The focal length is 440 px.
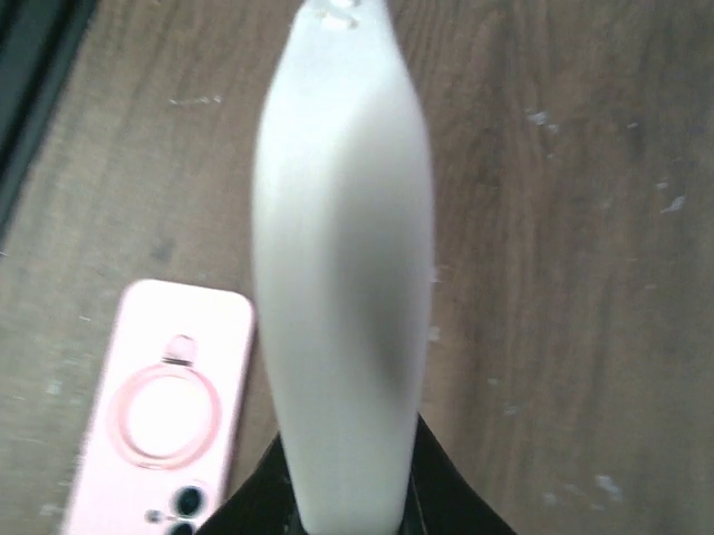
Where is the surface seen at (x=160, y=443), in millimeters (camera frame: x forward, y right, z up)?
(240, -108, -98)

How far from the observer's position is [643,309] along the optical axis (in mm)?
335

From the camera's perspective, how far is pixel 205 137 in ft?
0.946

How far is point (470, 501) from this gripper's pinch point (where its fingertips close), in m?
0.044

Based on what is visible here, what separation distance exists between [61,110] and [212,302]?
15.7cm

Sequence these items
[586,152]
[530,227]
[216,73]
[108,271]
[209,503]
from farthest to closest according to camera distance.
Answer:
[586,152]
[530,227]
[216,73]
[108,271]
[209,503]

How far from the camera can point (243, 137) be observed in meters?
0.294

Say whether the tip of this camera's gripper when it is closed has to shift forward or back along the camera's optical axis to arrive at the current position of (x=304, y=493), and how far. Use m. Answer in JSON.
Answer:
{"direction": "back", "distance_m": 0.039}

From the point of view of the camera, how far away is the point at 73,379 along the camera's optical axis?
0.812 ft

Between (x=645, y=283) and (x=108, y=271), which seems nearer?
(x=108, y=271)

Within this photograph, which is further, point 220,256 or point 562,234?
point 562,234

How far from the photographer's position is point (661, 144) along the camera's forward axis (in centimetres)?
36.8

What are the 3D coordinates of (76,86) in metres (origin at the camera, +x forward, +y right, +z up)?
(0.277, -0.179, 0.117)

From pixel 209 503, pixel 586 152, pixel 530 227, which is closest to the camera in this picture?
pixel 209 503

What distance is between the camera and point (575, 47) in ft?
1.204

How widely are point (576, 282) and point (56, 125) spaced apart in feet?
1.222

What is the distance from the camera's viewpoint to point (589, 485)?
0.300m

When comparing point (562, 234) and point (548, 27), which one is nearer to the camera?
point (562, 234)

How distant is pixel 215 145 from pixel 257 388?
161mm

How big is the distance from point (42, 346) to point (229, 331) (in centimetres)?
10.5

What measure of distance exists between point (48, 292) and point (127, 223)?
0.059m

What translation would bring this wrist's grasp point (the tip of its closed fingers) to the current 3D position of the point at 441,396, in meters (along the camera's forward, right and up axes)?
(0.194, 0.056, -0.052)

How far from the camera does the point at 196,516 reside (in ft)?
0.775

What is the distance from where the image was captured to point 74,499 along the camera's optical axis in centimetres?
22.8

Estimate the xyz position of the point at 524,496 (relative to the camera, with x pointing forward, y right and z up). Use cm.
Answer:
(28.9, 11.4, -15.4)

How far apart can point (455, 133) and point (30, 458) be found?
0.340 m

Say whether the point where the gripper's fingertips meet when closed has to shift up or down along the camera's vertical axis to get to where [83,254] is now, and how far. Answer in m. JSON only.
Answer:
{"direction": "up", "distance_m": 0.042}
